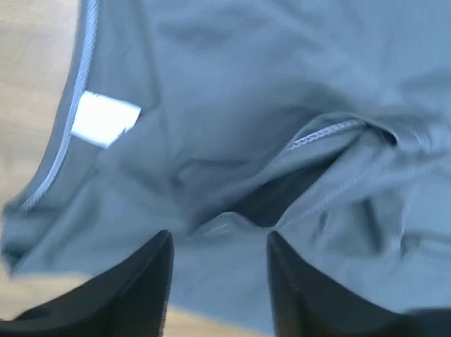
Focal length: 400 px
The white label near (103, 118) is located 0.11 metres from the end effector's fingertips.
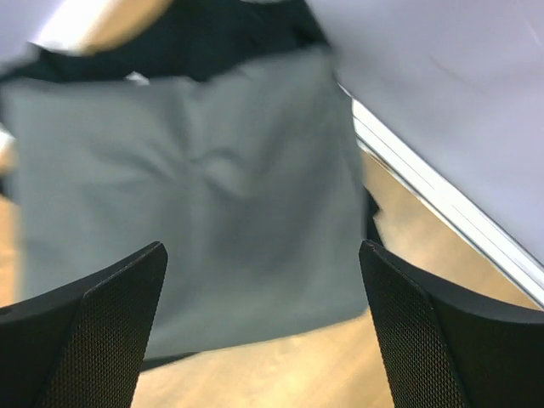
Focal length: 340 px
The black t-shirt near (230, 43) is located 0.16 metres from the end effector's fingertips.
